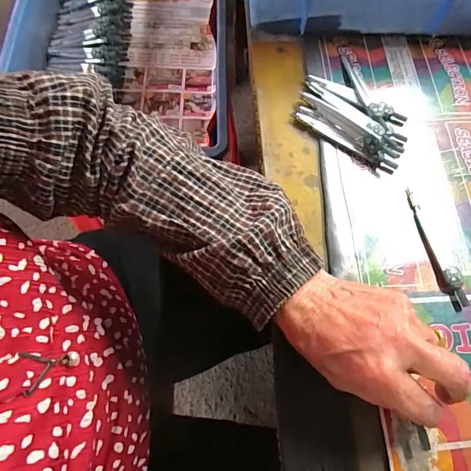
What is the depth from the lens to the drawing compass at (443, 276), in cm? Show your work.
Edges: (405, 190), (464, 308)
Physical span across the view ~ 11.5 cm
Span in the image = sqrt((464 - 405)**2 + (308 - 190)**2) = 132 px
Focal length ~ 380 px
Distance from the camera = focal length * physical span / span in the image = 380 * 11.5 / 132 = 33.1 cm
